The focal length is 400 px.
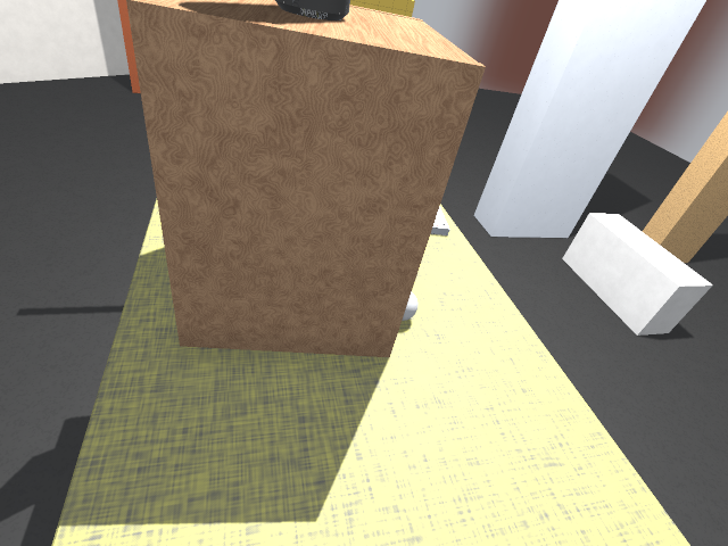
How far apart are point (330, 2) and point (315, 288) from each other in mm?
254

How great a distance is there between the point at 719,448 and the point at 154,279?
1.804m

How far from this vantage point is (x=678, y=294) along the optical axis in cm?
163.4

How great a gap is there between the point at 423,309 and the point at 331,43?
15.02 inches

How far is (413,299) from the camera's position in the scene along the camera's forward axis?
53.1 centimetres

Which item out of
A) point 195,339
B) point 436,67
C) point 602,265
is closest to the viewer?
point 436,67

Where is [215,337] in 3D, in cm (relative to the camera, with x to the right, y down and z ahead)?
(-16.6, 7.2, 45.1)

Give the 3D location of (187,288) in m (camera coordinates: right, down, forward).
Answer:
(-0.177, 0.015, 0.405)

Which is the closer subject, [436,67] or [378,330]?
[436,67]

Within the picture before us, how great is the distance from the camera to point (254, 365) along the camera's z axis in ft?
1.486

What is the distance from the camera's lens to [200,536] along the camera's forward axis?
1.046 feet

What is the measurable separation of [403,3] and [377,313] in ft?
2.934

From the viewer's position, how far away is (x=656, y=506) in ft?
1.332

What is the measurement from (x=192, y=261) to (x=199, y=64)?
0.176 metres

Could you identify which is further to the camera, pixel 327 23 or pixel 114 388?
pixel 114 388

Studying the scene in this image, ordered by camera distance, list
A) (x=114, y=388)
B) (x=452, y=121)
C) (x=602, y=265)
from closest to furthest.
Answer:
(x=452, y=121), (x=114, y=388), (x=602, y=265)

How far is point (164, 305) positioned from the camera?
49.9 centimetres

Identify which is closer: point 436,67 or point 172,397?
point 436,67

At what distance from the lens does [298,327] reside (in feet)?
1.481

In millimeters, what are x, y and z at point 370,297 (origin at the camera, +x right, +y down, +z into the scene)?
(7, 26, 432)

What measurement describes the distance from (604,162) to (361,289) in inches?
85.12

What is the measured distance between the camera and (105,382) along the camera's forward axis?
0.406 m

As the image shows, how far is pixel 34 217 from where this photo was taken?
1684 millimetres
